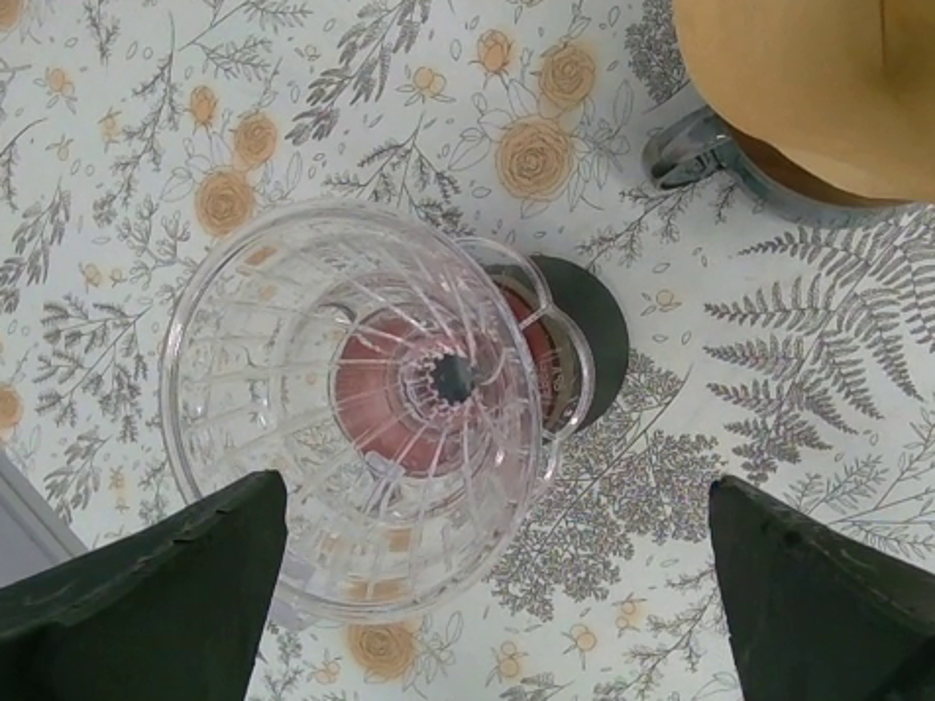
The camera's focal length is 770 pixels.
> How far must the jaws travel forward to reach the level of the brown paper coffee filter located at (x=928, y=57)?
13.6 cm
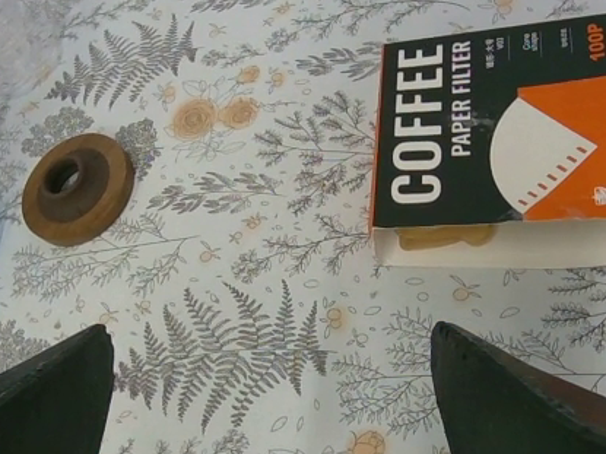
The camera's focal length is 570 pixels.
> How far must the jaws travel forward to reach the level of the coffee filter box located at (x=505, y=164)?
15.9 cm
